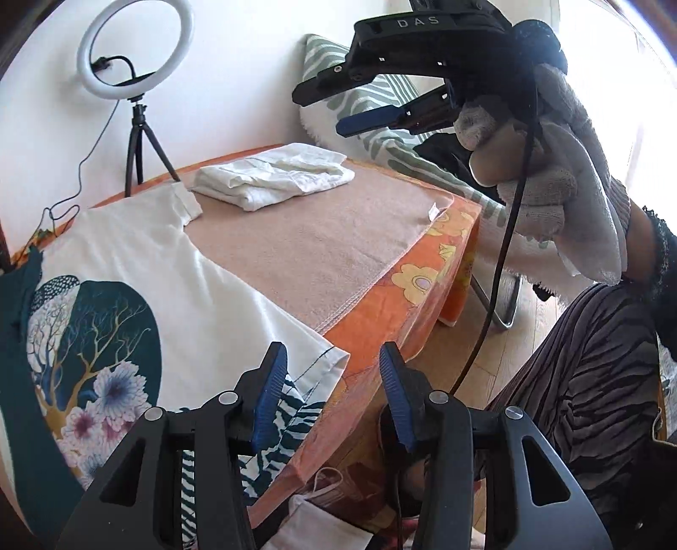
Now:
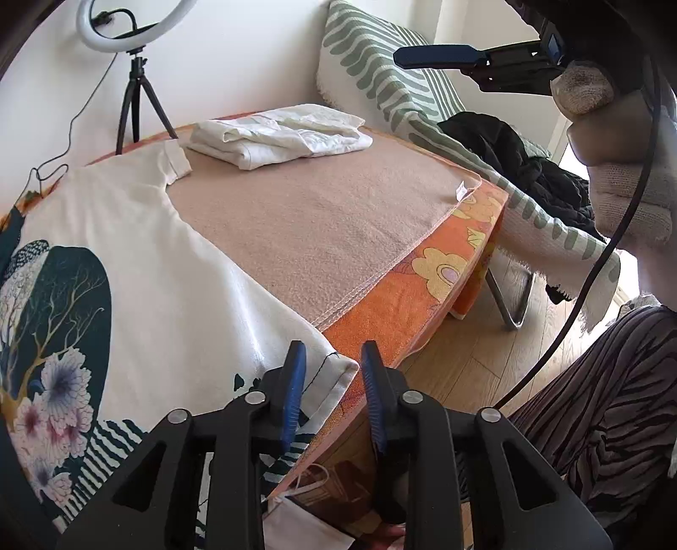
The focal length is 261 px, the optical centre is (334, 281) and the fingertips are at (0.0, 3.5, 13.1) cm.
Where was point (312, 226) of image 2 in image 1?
[310, 256]
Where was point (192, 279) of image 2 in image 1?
[223, 302]
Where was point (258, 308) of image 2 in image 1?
[278, 318]
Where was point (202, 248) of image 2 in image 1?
[225, 278]
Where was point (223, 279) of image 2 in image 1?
[248, 301]
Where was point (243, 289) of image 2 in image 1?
[266, 308]
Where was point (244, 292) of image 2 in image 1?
[266, 310]
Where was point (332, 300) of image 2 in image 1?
[331, 309]
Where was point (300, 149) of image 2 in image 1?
[293, 190]
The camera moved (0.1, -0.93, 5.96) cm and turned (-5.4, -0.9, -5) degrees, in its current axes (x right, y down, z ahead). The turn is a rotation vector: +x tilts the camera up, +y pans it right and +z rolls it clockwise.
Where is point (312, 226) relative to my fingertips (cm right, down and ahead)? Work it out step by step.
In image 1: (310, 256)
Lens distortion: small
Without the rotation = (310, 256) rotated by (5.4, 0.9, 5) degrees = (317, 229)
Shift in x = 317 − 312 = 5 px, too small to triangulate
Depth by eye ≈ 22.1 cm
Right of the camera = (x − centre x) × depth ÷ focal length = (312 − 334) × 22.1 ÷ 261 = -1.9 cm
Down from the camera = (y − centre y) × depth ÷ focal length = (226 − 281) × 22.1 ÷ 261 = -4.7 cm
Offset = (right, down, depth) − fingertips = (-1.9, -4.7, 22.1) − (0.0, 3.5, 13.1) = (-1.9, -8.2, 9.0) cm
Would closing now pinch that exact spot? no
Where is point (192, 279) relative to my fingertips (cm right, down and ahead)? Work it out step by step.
In image 1: (223, 302)
Lens distortion: too large to triangulate
Depth by eye ≈ 15.3 cm
Right of the camera ≈ -9.3 cm
Down from the camera ≈ -0.1 cm
Offset = (right, down, depth) − fingertips = (-9.3, -0.1, 15.3) − (0.0, 3.5, 13.1) = (-9.3, -3.6, 2.2) cm
Would closing now pinch that exact spot? no
